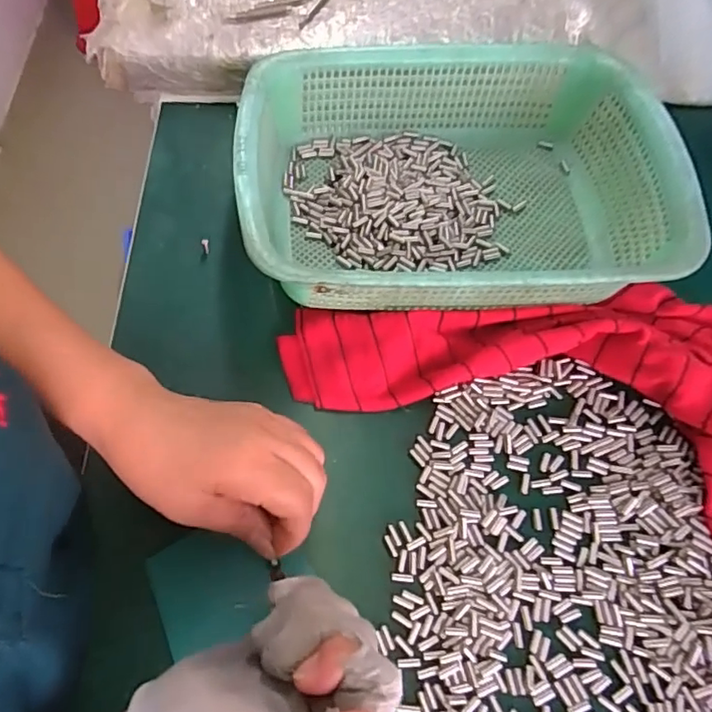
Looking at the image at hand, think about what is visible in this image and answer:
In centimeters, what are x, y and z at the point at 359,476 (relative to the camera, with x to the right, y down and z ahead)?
(0.0, 8.0, 37.9)

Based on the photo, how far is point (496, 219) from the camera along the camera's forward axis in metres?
0.47

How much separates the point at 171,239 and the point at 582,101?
1.124 feet

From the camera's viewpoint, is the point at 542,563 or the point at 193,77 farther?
the point at 193,77

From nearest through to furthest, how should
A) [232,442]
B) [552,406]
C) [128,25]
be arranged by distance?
[232,442] → [552,406] → [128,25]

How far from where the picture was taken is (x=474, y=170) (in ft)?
1.60

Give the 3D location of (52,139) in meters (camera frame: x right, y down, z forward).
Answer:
(-0.867, -0.616, 1.523)

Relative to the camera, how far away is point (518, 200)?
483mm

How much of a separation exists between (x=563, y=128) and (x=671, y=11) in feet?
0.82

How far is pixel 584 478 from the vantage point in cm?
39.5

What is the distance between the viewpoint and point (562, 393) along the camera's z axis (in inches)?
16.52

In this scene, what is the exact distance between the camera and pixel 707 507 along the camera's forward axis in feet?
1.25

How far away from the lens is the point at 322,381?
397 mm

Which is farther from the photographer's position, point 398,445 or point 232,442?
point 398,445

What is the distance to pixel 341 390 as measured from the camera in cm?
39.5

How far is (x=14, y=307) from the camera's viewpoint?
318 mm

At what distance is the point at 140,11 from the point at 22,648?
0.50 meters

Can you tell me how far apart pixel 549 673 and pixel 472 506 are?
9.9cm

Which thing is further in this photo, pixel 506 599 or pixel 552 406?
pixel 552 406

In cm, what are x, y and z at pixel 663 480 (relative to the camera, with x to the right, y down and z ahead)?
(19.5, 8.1, 39.5)

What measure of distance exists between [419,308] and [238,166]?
0.514 ft

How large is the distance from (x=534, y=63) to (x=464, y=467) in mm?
315

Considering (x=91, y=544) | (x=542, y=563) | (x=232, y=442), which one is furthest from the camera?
(x=542, y=563)
